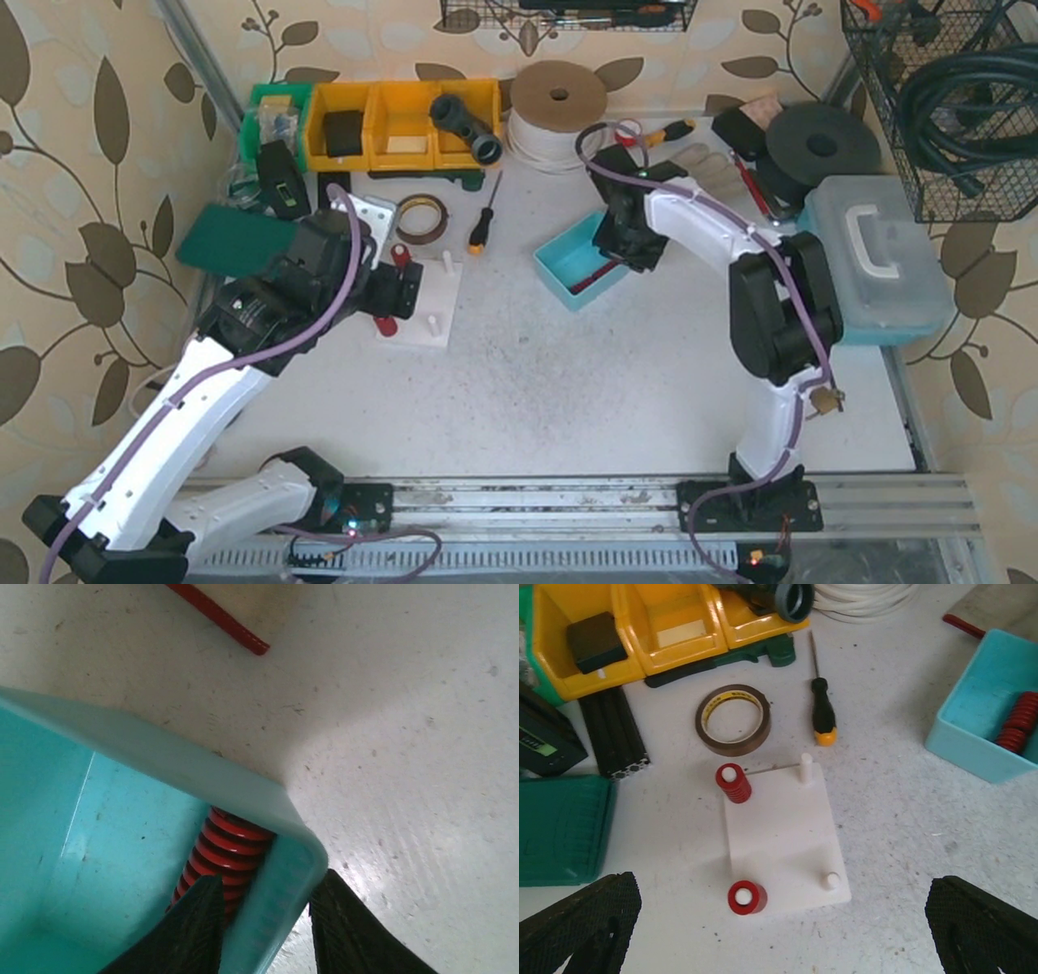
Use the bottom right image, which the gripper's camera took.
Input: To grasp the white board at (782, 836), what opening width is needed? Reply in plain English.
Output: The white board at (782, 836): about 0.120 m.
